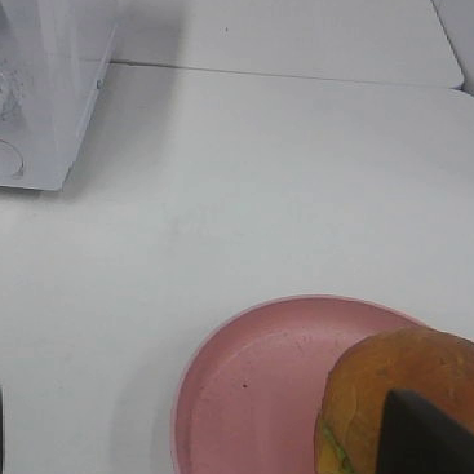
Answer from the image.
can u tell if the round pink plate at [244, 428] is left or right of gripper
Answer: Right
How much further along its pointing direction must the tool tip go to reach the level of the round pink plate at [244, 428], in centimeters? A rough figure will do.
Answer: 22 centimeters
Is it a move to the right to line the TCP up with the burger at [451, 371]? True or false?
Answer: True
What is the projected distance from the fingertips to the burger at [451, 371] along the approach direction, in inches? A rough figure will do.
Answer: 6 inches
